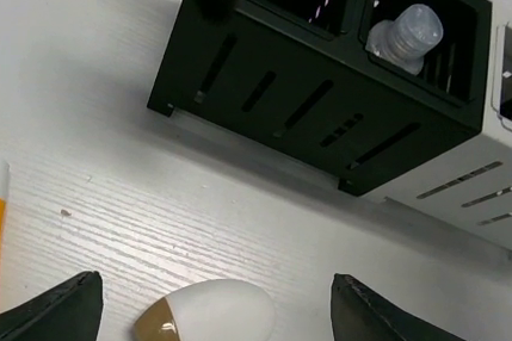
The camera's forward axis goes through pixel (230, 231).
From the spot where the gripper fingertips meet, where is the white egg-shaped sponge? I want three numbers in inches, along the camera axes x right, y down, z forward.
[-0.4, 1.8, 6.1]

